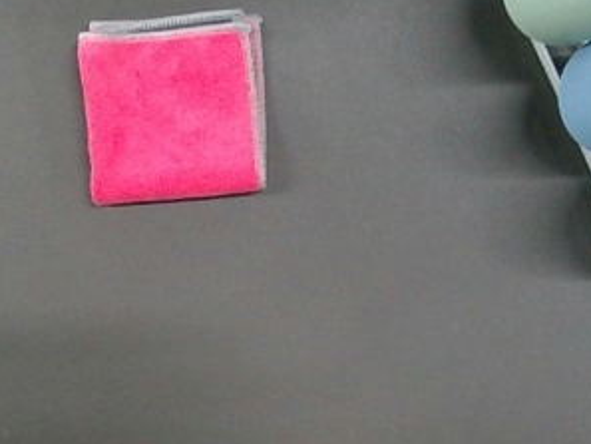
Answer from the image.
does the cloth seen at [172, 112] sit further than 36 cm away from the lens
yes
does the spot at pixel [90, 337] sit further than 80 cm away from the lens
no
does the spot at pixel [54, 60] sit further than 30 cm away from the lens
yes
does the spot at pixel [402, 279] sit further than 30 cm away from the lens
yes
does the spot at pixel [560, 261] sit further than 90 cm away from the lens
no
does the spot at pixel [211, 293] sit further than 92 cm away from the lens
no
